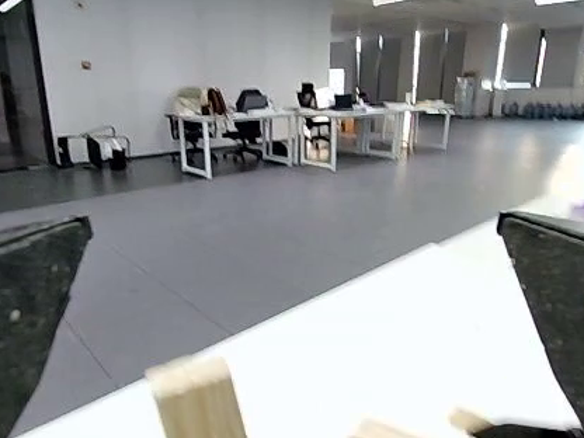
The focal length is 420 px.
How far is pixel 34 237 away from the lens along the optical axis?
0.081m

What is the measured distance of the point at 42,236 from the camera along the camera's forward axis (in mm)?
84

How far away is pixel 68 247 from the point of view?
0.302 feet

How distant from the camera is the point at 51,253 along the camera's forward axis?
8.7 cm

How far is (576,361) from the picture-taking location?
0.225 ft

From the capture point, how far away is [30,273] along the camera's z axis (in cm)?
8.0

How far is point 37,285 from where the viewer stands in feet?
0.269

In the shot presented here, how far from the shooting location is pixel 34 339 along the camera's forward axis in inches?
3.20
